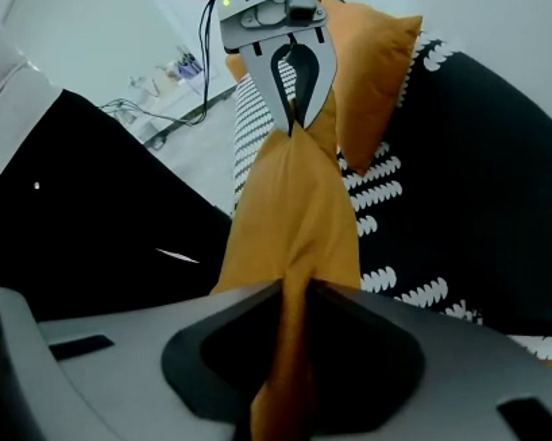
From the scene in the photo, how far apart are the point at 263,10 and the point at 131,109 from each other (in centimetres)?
252.8

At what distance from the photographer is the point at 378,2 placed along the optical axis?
1.079 ft

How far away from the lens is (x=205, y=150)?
62.87 inches

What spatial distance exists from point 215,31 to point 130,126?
1.389m

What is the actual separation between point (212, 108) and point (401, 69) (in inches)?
81.91

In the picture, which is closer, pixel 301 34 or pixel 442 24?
pixel 301 34

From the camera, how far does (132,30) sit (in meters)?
1.246

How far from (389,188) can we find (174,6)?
2.234 metres

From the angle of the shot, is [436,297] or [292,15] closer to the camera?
[292,15]

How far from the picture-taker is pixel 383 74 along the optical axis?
280mm

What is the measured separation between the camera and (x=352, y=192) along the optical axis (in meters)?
0.505

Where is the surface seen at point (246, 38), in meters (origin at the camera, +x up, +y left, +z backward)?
(0.158, 0.032, -0.136)

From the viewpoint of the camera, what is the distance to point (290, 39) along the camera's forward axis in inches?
5.74

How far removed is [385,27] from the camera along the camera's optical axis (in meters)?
0.226

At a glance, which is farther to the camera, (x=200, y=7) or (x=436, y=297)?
(x=200, y=7)

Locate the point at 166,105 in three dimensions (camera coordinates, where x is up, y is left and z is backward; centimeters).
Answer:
(116.5, 121.0, -184.8)

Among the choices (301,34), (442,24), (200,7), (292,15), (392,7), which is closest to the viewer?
(292,15)

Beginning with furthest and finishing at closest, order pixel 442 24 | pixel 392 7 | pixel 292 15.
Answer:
pixel 392 7
pixel 442 24
pixel 292 15

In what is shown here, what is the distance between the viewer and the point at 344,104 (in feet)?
1.243

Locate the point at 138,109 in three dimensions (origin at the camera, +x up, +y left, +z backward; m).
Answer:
(1.128, 1.554, -1.829)

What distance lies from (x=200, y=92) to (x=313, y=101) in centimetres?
219.7

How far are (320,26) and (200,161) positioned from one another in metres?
1.598

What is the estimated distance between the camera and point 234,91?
1.877 metres
